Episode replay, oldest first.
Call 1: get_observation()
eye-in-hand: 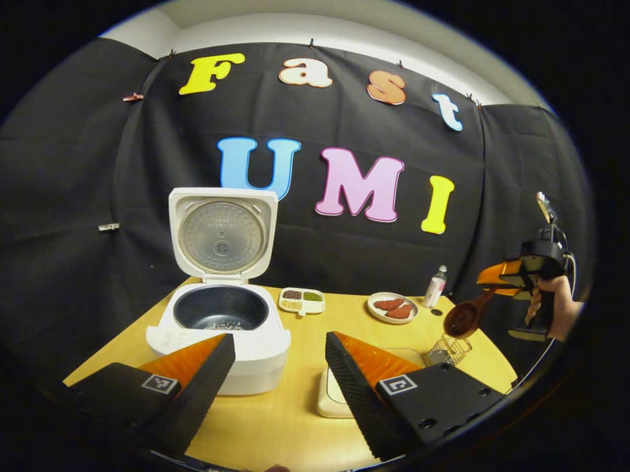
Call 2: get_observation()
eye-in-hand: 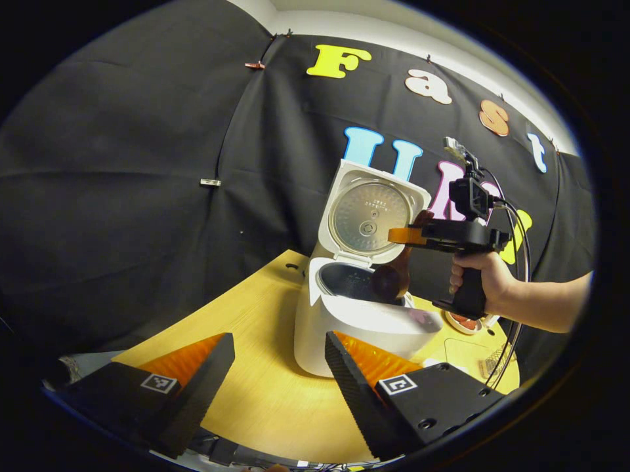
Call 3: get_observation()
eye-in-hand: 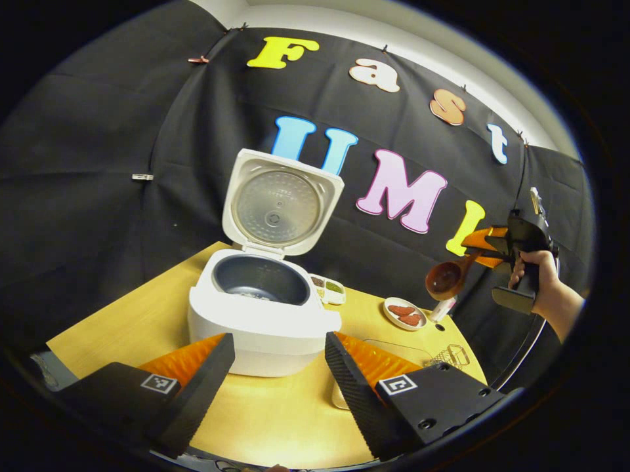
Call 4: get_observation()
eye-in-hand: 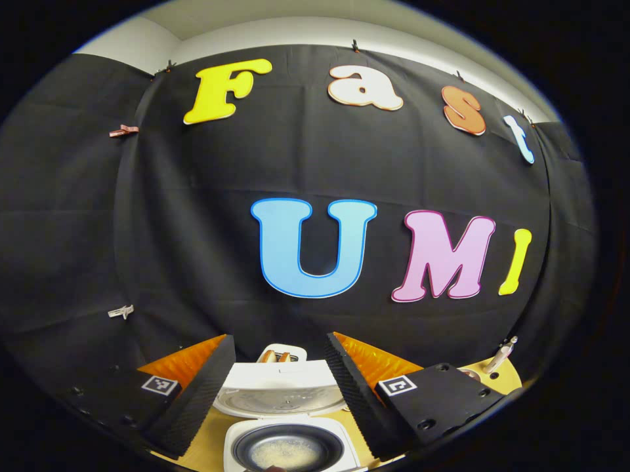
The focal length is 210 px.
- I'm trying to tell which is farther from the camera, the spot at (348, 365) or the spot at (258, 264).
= spot at (258, 264)
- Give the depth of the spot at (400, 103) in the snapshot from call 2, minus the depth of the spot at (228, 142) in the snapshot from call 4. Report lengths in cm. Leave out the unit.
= 18.7
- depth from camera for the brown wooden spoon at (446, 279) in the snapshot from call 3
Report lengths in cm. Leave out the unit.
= 34.9
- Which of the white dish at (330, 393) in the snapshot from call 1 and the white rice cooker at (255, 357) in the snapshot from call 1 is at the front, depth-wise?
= white rice cooker
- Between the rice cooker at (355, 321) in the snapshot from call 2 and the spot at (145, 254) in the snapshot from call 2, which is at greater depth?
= spot at (145, 254) in the snapshot from call 2
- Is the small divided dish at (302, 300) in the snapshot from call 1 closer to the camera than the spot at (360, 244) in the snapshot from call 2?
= No
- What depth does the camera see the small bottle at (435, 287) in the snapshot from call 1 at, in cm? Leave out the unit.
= 73.4
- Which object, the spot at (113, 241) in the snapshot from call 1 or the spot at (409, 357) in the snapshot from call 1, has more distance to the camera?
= spot at (113, 241) in the snapshot from call 1
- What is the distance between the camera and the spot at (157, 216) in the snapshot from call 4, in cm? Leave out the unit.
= 52.3
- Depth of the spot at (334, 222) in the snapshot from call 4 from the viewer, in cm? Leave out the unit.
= 56.3
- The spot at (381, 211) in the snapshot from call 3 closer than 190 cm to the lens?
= Yes
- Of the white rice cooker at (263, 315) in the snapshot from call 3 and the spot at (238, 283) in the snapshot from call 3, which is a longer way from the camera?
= spot at (238, 283) in the snapshot from call 3
